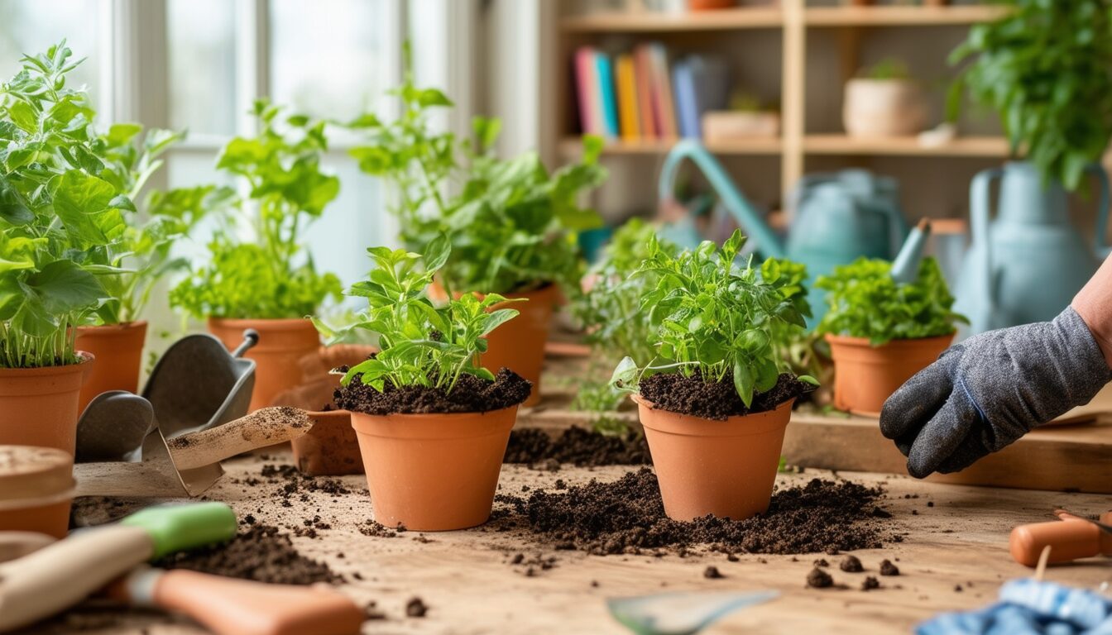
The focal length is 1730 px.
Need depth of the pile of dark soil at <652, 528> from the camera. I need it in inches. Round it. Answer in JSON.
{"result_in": 50}
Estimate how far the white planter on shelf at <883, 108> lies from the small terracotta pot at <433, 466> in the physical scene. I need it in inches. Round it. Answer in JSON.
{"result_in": 56}
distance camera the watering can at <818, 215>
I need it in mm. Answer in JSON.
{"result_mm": 2089}
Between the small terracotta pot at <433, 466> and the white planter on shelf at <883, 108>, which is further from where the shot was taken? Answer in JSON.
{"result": "white planter on shelf"}
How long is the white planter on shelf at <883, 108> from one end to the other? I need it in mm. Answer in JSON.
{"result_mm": 121}
